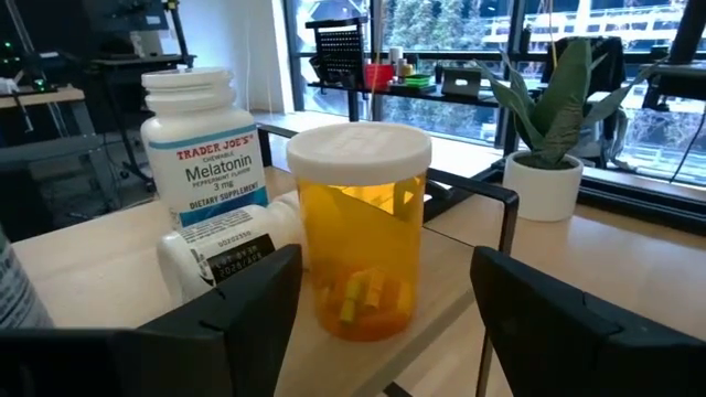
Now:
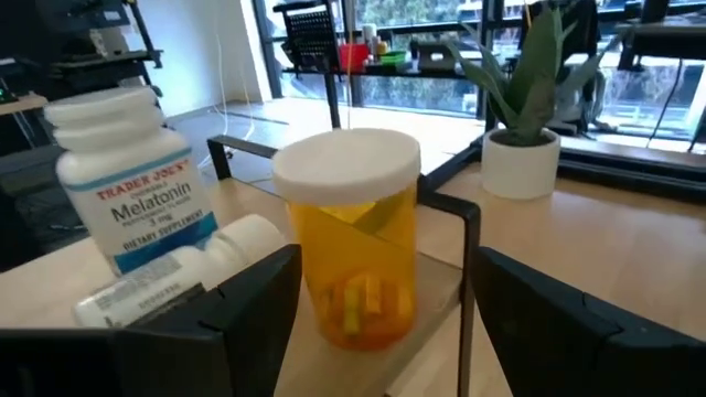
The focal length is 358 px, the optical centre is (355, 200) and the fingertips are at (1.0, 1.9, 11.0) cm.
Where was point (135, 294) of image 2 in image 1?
[214, 235]
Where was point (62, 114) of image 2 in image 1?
[154, 81]
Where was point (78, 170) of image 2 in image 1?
[164, 130]
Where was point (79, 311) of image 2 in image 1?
[167, 242]
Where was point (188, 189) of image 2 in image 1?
[249, 161]
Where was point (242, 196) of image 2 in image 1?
[279, 184]
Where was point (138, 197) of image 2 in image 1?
[208, 162]
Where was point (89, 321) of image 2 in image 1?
[178, 251]
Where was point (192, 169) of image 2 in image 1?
[255, 144]
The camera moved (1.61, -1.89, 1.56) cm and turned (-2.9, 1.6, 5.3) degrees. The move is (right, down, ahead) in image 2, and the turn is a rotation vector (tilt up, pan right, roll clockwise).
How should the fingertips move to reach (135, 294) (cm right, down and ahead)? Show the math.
Match in image 1: (214, 235)
Lens distortion: small
Without the rotation = (214, 235) rotated by (2.9, -1.6, -5.3) degrees = (206, 231)
Disparity in x = 206 - 135 = 71 px
Pixels from centre = 206 - 355 = -149 px
Depth = (focal length * move right - pixels from centre * move ahead) / disparity = (358 * 1.61 - (-149) * 1.56) / 71 = (576.38 - (-232.44)) / 71 = 808.82 / 71 = 11.4 cm
Right of the camera = (x - centre x) * depth / focal length = (135 - 355) * 11.4 / 358 = -7.0 cm
Down from the camera = (y - centre y) * depth / focal length = (294 - 200) * 11.4 / 358 = 3.0 cm
From the fingertips = (right, down, depth) - fingertips = (-7.0, 3.0, 11.4) - (1.0, 1.9, 11.0) = (-8.0, 1.1, 0.4) cm
Would the fingertips close on that exact spot? no
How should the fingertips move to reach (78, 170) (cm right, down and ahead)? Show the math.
Match in image 1: (164, 130)
Lens distortion: small
Without the rotation = (164, 130) rotated by (2.9, -1.6, -5.3) degrees = (142, 129)
Disparity in x = 142 - 78 = 64 px
Pixels from centre = 142 - 355 = -213 px
Depth = (focal length * move right - pixels from centre * move ahead) / disparity = (358 * 1.61 - (-213) * 1.56) / 64 = (576.38 - (-332.28)) / 64 = 908.66 / 64 = 14.2 cm
Right of the camera = (x - centre x) * depth / focal length = (78 - 355) * 14.2 / 358 = -11.0 cm
Down from the camera = (y - centre y) * depth / focal length = (170 - 200) * 14.2 / 358 = -1.2 cm
From the fingertips = (right, down, depth) - fingertips = (-11.0, -1.2, 14.2) - (1.0, 1.9, 11.0) = (-12.0, -3.1, 3.2) cm
Would the fingertips close on that exact spot? no
